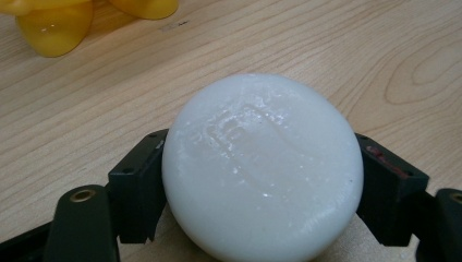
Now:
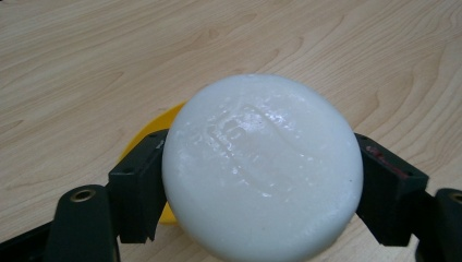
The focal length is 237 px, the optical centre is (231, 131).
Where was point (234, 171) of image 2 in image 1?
moved
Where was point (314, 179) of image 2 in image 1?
moved
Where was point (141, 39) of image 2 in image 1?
out of view
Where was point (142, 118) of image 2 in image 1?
out of view
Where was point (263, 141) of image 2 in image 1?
moved
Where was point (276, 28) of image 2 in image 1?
out of view
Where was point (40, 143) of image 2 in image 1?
out of view
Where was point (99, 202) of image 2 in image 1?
on the gripper
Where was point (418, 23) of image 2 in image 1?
out of view
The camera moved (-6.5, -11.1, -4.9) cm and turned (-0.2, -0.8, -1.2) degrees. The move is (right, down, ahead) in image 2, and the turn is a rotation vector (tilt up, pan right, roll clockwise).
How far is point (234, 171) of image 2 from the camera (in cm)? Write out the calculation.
Match in image 1: it moved, so can't triangulate
Estimated depth ≈ 7.0 cm
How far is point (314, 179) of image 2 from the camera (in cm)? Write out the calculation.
Match in image 1: it moved, so can't triangulate
Estimated depth ≈ 6.8 cm
